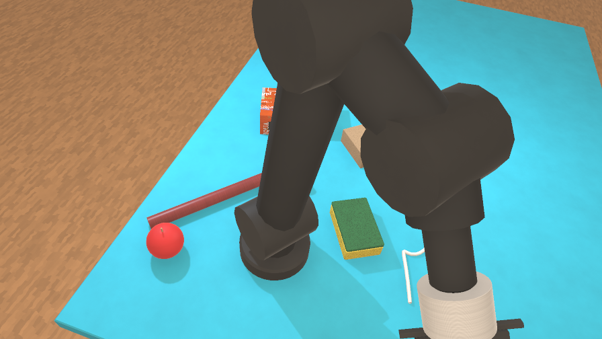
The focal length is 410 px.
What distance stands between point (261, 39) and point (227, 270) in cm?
46.5

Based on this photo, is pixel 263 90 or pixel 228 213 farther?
pixel 263 90

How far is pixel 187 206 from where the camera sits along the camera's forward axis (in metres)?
0.771

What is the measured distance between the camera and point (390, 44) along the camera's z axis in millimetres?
339

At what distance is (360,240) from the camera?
2.421ft

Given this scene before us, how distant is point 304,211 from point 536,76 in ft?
3.079

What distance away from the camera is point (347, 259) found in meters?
0.747

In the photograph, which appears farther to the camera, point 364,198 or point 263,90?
point 263,90

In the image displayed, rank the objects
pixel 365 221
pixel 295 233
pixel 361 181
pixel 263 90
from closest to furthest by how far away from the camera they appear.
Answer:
pixel 295 233 < pixel 365 221 < pixel 361 181 < pixel 263 90

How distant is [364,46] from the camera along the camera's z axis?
333 millimetres

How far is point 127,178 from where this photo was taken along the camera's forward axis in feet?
6.256

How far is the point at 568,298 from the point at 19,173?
2.118 metres

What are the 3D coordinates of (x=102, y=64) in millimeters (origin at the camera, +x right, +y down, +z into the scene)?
(-1193, -632, 2468)

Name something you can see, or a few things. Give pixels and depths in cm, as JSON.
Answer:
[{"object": "sponge", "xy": [356, 229], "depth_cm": 75.4}]

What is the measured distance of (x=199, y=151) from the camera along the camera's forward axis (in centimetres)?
90.1

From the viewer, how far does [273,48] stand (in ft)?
1.175

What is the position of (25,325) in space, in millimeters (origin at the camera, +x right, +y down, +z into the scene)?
(-967, 548, 1440)

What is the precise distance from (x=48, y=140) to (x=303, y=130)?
2.034m
